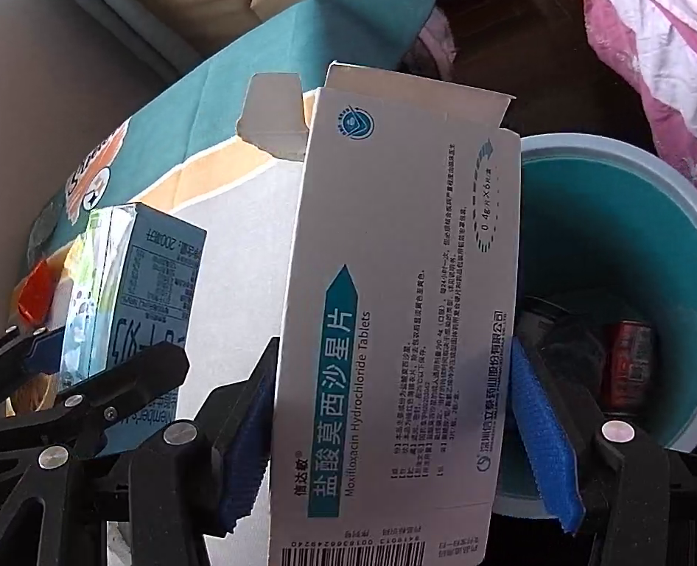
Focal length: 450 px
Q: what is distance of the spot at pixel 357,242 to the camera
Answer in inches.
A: 4.1 in.
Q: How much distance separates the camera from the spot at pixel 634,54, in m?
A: 0.410 m.
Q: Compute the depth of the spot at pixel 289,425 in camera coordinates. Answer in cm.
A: 9.7 cm.
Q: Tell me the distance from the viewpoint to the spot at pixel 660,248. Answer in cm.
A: 26.8 cm.
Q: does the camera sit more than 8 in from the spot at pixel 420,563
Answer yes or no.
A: No.
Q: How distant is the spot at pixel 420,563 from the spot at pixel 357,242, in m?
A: 0.084 m.
